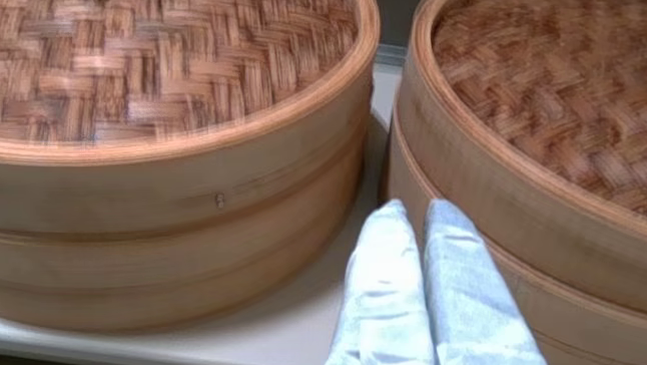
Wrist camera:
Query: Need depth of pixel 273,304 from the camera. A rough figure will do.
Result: About 35cm.
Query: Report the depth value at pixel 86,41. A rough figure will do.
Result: About 32cm.
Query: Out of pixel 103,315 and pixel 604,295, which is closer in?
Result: Pixel 604,295.
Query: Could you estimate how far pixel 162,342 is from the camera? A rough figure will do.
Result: About 33cm.
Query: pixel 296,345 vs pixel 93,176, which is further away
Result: Pixel 296,345.
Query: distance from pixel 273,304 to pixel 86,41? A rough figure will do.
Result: About 16cm.
